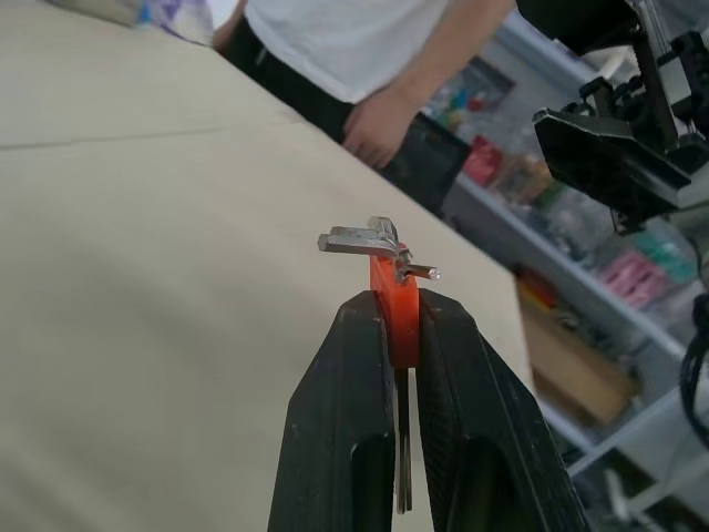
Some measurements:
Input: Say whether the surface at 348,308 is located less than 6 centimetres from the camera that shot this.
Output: no
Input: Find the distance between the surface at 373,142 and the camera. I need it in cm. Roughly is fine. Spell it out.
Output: seventy centimetres
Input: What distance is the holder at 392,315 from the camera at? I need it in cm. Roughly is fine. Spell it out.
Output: nine centimetres
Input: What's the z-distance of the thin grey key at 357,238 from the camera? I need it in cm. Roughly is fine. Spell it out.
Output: nine centimetres
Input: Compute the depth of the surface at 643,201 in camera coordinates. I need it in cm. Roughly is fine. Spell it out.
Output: sixteen centimetres
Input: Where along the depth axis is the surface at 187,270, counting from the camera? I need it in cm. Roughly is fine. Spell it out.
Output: twenty-four centimetres
